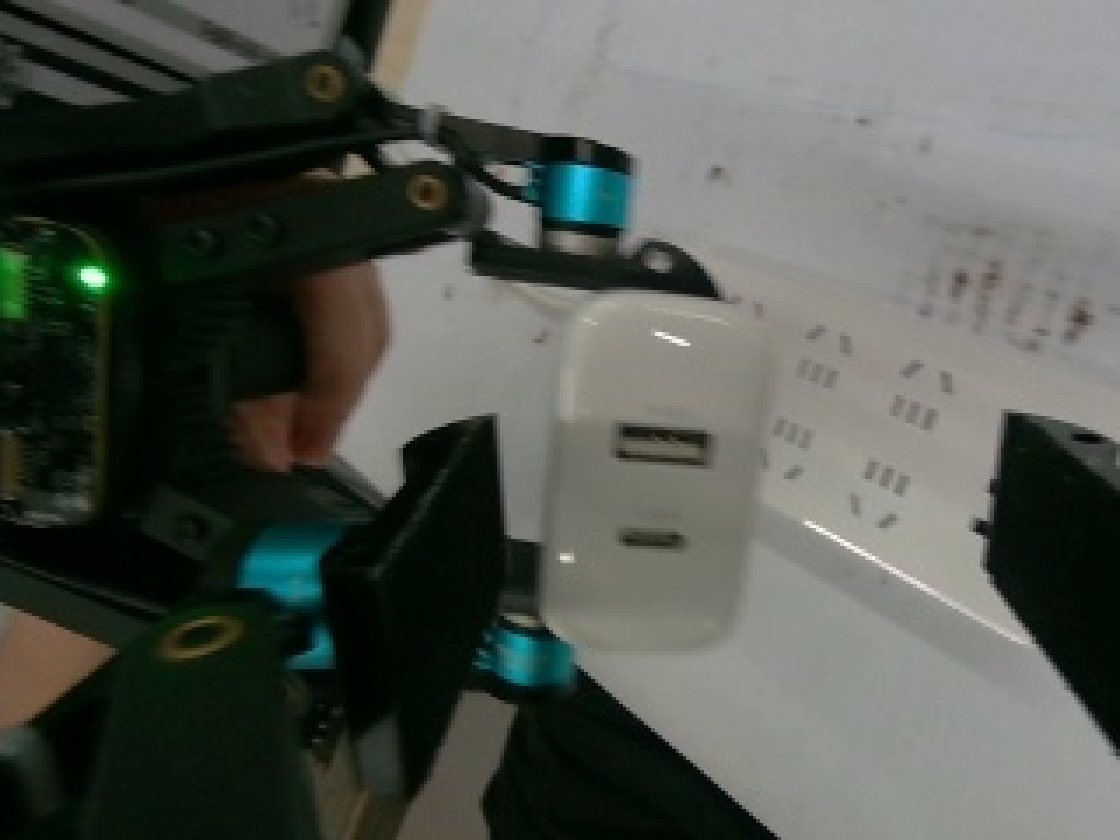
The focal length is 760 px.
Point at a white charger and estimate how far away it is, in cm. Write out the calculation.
Location: (666, 362)
Edges: (635, 648), (674, 296)
Apparent size = sqrt((674 - 635)^2 + (648 - 296)^2) = 354 px
Actual size: about 5.6 cm
Depth = focal length * actual size / apparent size = 760 * 5.6 / 354 = 12.0 cm
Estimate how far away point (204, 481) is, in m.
0.119
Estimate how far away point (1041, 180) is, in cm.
27.9
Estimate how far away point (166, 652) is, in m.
0.061
